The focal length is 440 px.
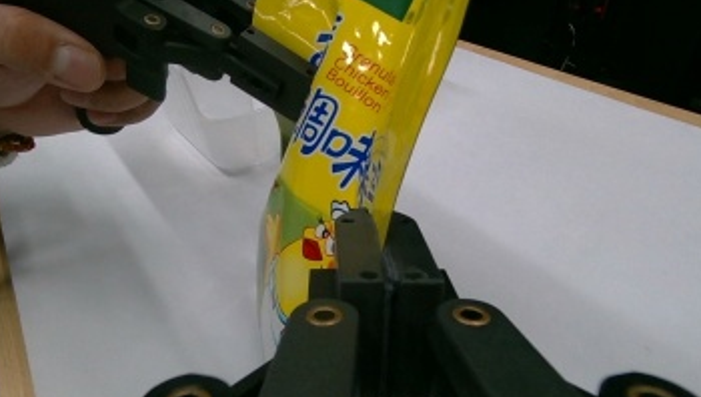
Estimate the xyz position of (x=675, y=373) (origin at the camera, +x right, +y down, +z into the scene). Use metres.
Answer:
(0.157, 0.085, 0.212)

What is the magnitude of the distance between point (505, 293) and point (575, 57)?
74.36 inches

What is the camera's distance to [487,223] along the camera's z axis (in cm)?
29.6

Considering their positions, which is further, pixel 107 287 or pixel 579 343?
pixel 107 287

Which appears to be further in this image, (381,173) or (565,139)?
(565,139)

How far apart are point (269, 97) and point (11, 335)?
0.197 m

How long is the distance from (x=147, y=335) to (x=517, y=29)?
65.49 inches

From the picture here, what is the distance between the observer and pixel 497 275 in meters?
0.260

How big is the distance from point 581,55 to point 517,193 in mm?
1834

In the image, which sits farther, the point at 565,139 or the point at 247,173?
the point at 565,139

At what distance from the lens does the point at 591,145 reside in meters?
0.374

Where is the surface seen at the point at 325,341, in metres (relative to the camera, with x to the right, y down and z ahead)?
(-0.004, 0.021, 0.062)

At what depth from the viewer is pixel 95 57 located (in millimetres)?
157

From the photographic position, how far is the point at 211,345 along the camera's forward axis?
8.71 inches

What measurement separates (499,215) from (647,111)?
256 mm

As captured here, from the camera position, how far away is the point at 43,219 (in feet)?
0.978

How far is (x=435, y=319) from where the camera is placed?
0.229ft

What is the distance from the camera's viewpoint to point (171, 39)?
153 mm

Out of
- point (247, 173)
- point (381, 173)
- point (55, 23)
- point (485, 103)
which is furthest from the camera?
point (485, 103)

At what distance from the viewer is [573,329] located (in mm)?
230

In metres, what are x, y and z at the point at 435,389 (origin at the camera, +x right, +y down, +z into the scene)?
(0.015, 0.033, 0.075)

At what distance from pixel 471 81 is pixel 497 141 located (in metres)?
0.125

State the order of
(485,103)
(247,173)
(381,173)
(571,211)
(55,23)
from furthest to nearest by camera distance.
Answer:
(485,103), (247,173), (571,211), (55,23), (381,173)
